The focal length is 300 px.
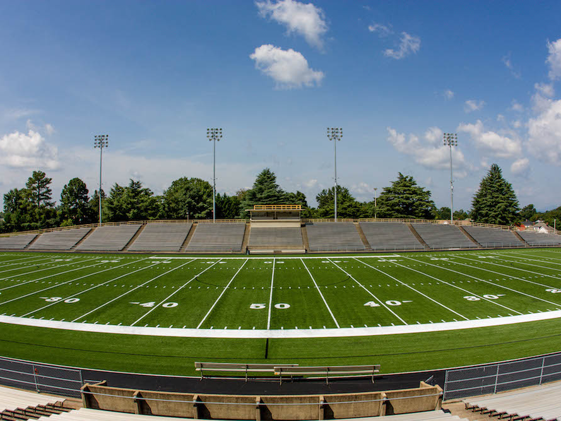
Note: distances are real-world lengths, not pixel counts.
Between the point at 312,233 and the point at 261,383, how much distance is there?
3291 centimetres

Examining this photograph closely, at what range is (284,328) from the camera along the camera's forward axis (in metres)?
12.8

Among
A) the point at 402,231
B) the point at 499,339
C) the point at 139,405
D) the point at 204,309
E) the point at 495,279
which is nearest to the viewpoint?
the point at 139,405

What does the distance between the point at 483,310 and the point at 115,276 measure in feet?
77.3

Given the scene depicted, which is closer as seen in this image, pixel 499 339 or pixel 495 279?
pixel 499 339

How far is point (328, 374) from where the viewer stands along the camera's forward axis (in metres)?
8.87

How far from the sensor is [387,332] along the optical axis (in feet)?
39.9

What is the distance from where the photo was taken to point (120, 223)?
46.3 metres

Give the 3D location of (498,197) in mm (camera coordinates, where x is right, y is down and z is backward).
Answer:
(42807, -2530, -58672)

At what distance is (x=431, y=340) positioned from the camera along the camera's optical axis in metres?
11.4

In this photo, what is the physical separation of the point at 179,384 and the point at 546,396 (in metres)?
9.20

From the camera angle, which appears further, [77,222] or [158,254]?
[77,222]

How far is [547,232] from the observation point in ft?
154

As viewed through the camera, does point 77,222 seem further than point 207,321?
Yes

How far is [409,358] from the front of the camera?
1005 cm

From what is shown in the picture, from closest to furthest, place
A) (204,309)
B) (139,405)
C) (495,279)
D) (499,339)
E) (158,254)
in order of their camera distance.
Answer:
1. (139,405)
2. (499,339)
3. (204,309)
4. (495,279)
5. (158,254)

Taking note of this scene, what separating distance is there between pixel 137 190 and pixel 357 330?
54.6 m

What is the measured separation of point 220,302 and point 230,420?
1020cm

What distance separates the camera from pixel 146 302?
53.7 ft

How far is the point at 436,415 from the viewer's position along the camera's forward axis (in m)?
6.33

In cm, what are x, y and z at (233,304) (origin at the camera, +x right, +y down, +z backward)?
(-245, 496, -1590)

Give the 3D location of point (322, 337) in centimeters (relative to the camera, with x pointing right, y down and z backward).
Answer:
(166, 501, -1181)

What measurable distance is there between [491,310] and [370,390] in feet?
35.1
